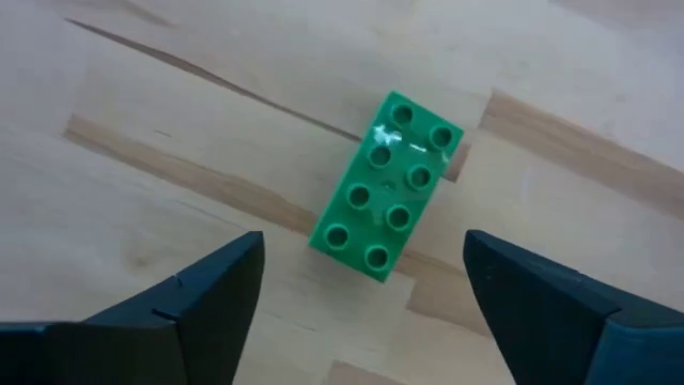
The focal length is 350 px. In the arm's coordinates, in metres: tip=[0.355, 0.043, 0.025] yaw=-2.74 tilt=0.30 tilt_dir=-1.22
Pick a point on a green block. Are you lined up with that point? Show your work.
Green block: pixel (387, 187)
Where the gripper would land: (369, 239)
Error right in the picture ≈ 0.006 m
Error up in the picture ≈ 0.019 m
Picture right, in the arm's axes = (cos(yaw), sin(yaw)) = (cos(-2.74), sin(-2.74)) = (-0.920, -0.391)
Picture up, in the arm's axes = (-sin(yaw), cos(yaw)) = (0.391, -0.920)
Move = error right · picture right + error up · picture up = 0.006 · (-0.920, -0.391) + 0.019 · (0.391, -0.920) = (0.002, -0.020) m
New position = tip + move = (0.355, 0.043) + (0.002, -0.020) = (0.357, 0.023) m
Length of the move = √(0.002² + (-0.020)²) = 0.02010 m
Lined up (within 0.02 m)? 0.02010 ≥ 0.02, so no
